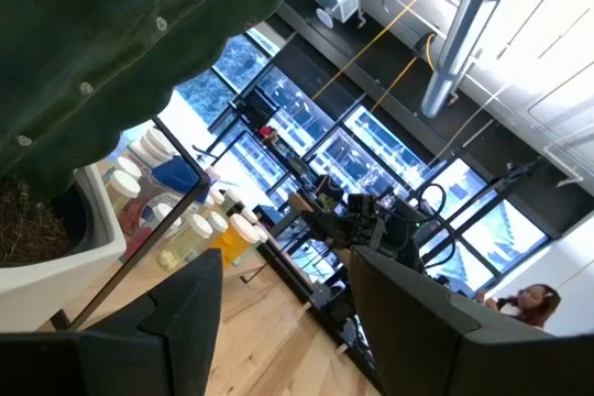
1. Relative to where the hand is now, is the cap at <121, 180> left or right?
Left
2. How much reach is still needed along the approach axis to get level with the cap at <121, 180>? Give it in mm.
About 181mm
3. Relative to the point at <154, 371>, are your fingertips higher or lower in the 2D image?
Higher
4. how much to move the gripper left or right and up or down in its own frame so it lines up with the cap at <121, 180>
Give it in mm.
Left 118mm / down 28mm
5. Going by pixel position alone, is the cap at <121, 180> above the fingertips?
Yes
